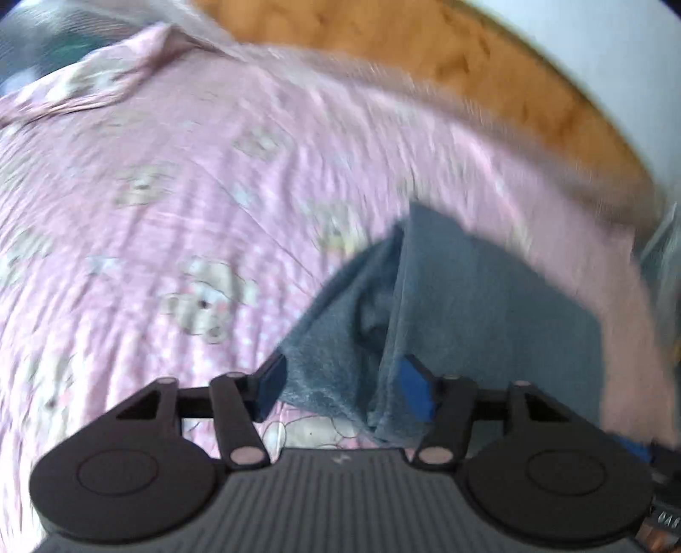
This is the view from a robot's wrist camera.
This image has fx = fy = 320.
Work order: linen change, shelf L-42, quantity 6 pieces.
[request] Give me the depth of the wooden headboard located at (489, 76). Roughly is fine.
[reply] 45 cm
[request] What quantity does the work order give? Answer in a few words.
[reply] 6 pieces
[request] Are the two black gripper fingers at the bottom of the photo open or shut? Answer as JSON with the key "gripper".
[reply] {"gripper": "open"}
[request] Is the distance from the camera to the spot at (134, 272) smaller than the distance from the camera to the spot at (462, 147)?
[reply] yep
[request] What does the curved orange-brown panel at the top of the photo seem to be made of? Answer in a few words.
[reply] Wood
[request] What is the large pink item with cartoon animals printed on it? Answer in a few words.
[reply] A bedsheet
